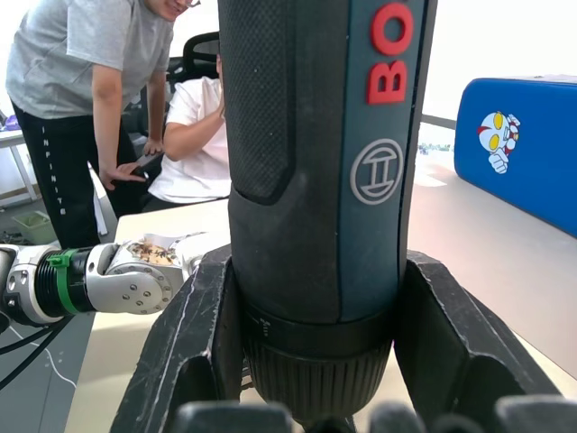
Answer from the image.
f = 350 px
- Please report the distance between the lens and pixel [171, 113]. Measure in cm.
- 123.5cm
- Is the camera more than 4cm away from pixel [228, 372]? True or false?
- true
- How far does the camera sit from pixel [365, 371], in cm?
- 7.6cm
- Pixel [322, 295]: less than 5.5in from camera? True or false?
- true
